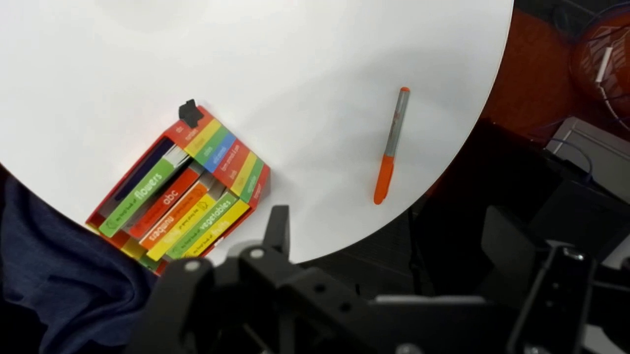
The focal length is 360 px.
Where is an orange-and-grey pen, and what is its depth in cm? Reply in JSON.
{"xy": [386, 171], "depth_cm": 41.4}
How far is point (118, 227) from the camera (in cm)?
31.8
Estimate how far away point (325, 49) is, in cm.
36.5
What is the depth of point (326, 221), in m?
0.452
